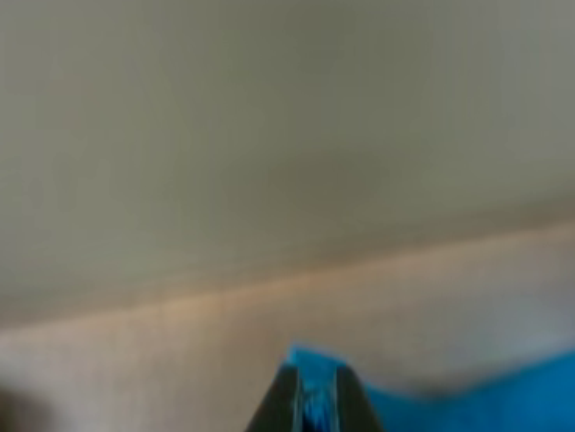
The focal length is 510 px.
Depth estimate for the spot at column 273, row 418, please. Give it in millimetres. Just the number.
72

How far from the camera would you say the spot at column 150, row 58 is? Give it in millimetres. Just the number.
187

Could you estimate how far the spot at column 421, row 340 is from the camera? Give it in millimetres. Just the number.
398

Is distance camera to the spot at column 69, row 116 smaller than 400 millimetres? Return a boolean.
true

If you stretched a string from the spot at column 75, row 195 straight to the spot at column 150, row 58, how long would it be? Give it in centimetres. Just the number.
9.2

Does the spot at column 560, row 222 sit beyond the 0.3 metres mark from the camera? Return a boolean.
true

